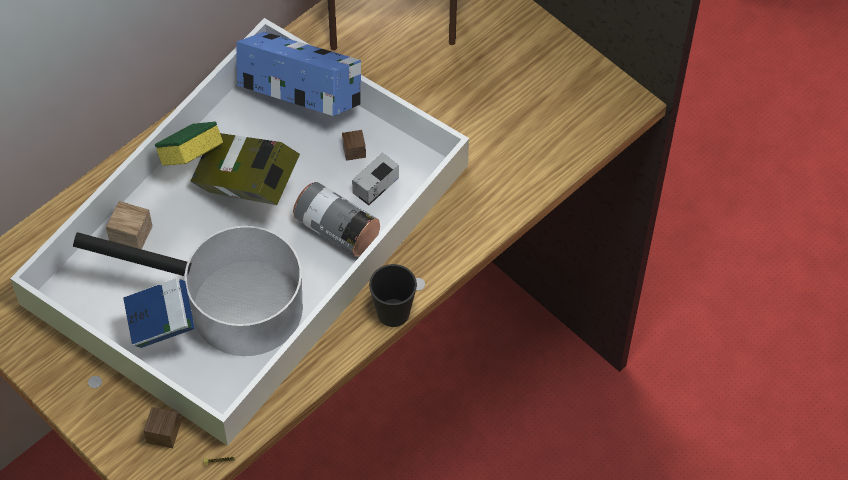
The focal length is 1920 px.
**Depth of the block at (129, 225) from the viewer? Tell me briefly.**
Roughly 2.9 m.

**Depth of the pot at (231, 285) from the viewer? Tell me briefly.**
Roughly 2.9 m.

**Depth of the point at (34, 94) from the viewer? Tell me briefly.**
Roughly 3.0 m.

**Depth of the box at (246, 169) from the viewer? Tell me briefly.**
Roughly 2.9 m.

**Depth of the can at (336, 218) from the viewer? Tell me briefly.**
Roughly 2.9 m.

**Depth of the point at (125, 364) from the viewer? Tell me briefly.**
Roughly 2.8 m.

